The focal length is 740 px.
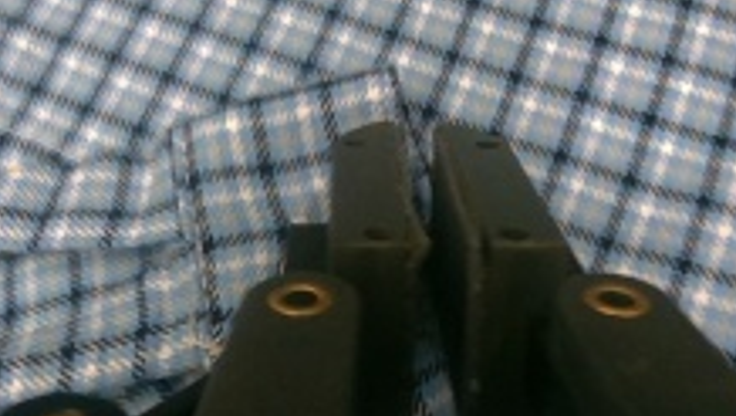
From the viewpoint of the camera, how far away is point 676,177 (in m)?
0.11

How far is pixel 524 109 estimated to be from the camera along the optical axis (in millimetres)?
119

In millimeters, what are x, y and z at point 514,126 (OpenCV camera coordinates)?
(24, -13, 118)

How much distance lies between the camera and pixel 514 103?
0.12m

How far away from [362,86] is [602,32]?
0.133 feet

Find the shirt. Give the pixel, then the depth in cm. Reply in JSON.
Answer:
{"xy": [292, 143], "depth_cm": 11.3}

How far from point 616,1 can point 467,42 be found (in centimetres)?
2.6

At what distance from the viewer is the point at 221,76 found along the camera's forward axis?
12.6cm

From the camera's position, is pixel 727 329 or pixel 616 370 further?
pixel 727 329

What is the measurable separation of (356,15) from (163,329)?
0.202ft

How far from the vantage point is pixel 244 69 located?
0.414 ft

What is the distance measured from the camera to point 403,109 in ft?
0.40

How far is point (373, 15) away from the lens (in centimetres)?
12.6

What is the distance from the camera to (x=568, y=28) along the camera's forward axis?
0.12 metres

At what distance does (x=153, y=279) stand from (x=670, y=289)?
0.08 metres

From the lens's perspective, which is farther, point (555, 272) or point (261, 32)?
point (261, 32)

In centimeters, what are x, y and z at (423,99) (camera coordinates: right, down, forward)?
(0.9, -1.8, 12.1)
